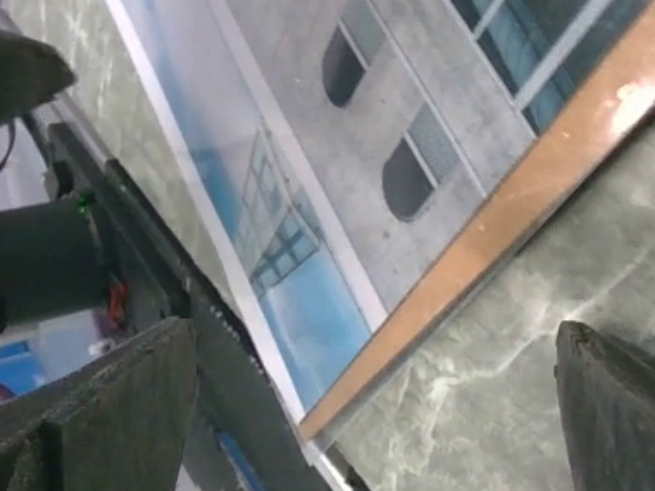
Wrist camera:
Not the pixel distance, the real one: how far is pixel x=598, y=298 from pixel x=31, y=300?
12.6 inches.
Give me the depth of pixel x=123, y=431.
4.5 inches.
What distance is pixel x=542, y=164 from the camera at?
5.6 inches.
